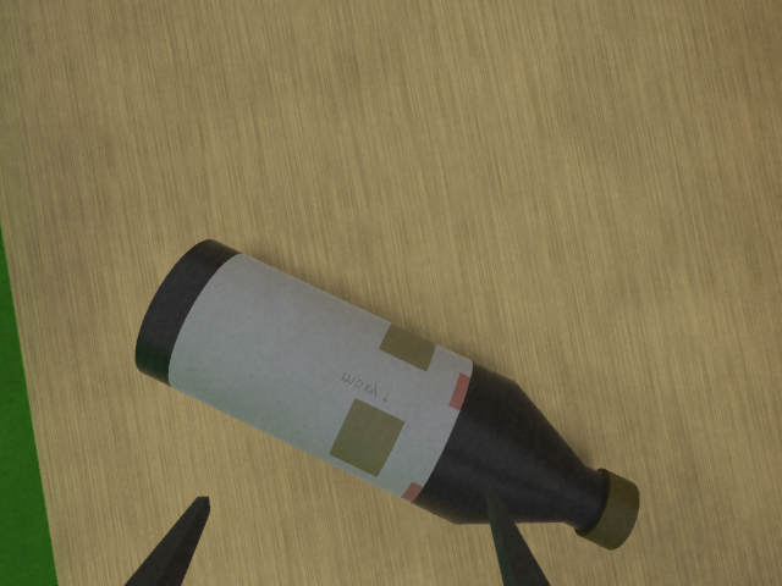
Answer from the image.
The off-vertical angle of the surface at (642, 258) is 90 degrees.
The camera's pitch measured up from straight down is 2 degrees.
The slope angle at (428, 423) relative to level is 9 degrees.
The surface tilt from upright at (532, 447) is 52 degrees.
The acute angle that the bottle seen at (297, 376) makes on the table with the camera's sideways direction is 25 degrees.
